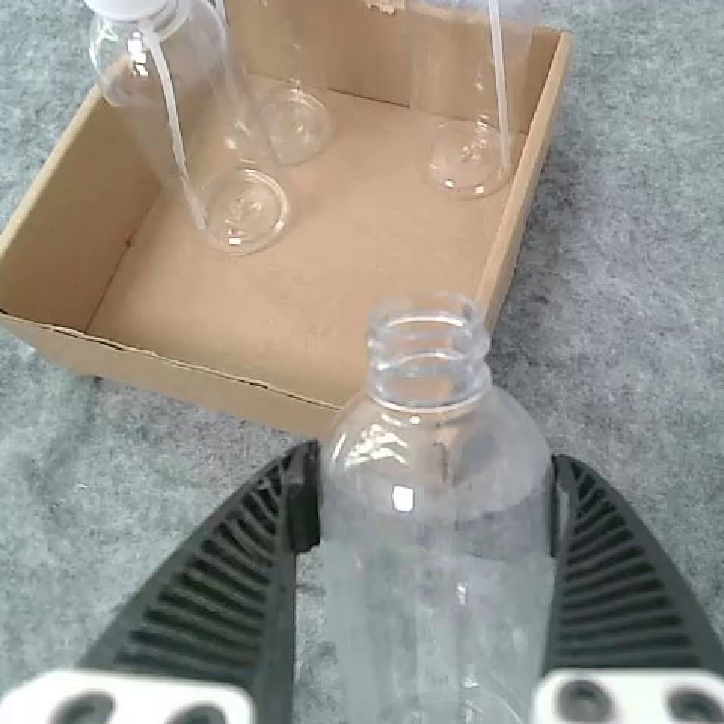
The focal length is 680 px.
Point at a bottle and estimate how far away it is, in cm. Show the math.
Location: (435, 496)
Opposite edges: (320, 508), (548, 508)
Span in pixels = 548 - 320 = 228 px
True span ≈ 4.3 cm
Depth = focal length · true span / span in pixels = 680 · 4.3 / 228 = 12.8 cm
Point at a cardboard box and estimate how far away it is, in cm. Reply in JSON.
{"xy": [100, 275], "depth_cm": 27.0}
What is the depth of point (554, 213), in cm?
28.9
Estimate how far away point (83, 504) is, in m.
0.24
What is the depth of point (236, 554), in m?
0.10
